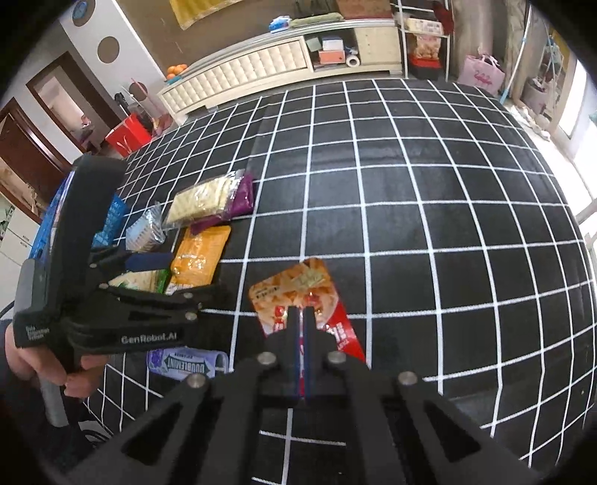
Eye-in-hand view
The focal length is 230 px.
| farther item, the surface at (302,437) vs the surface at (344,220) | the surface at (344,220) |
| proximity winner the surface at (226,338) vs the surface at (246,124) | the surface at (226,338) |
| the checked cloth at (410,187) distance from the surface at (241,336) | 8 inches |
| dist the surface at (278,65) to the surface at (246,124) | 50 inches |
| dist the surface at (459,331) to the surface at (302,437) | 5 inches |
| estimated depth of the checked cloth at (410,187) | 7 inches |
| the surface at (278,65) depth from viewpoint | 43 inches |
